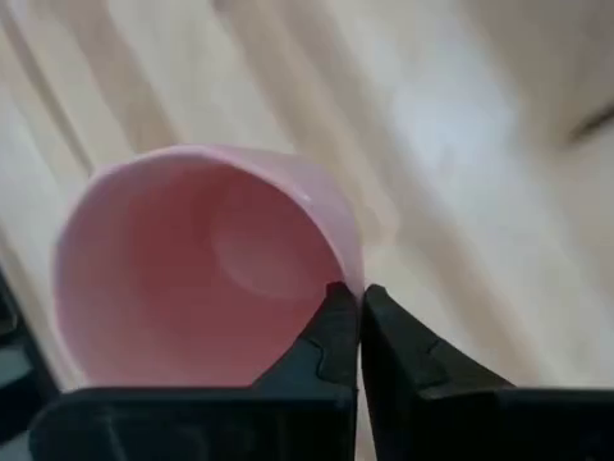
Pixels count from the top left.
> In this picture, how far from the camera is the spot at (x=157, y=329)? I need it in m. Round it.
0.15
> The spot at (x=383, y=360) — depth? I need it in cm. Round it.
8
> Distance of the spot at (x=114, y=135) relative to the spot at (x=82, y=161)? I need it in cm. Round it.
4
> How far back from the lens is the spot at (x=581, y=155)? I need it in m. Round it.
0.31
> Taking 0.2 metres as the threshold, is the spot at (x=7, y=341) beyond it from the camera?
yes
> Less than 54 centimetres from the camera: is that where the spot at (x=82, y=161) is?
yes
